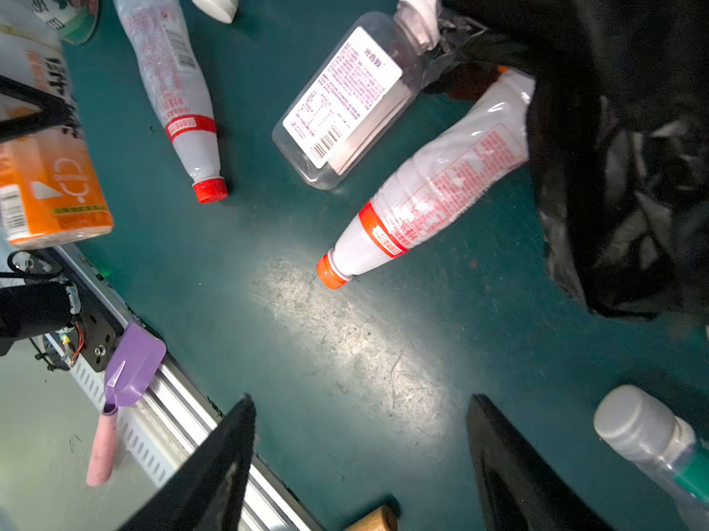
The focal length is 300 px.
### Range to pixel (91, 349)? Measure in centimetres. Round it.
39

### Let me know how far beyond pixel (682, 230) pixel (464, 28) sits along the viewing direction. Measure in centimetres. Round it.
6

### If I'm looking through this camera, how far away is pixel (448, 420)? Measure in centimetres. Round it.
26

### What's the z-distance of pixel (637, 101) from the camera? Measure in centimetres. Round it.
11

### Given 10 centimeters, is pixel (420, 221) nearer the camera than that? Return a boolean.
False

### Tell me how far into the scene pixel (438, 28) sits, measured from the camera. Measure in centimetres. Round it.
19

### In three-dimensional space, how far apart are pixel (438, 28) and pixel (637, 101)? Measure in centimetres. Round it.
13

